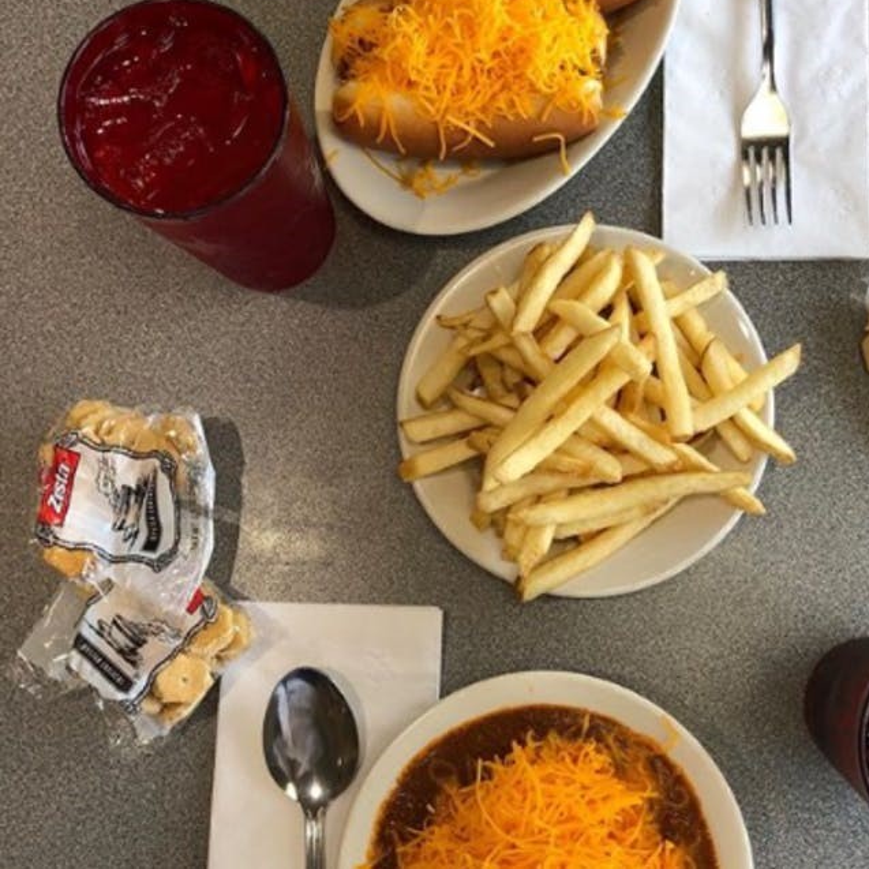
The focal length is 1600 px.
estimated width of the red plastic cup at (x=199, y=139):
8.4 cm.
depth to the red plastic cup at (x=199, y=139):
63.6 cm.
